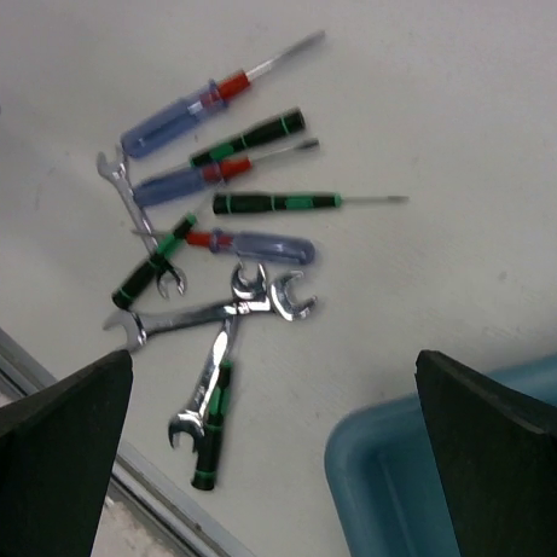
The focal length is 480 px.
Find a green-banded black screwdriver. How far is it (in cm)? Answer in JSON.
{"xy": [227, 203], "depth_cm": 36.6}
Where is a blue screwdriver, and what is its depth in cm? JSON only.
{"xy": [177, 119], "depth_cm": 38.8}
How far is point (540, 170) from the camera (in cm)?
31.8
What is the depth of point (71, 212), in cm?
42.4
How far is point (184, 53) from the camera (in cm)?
40.8
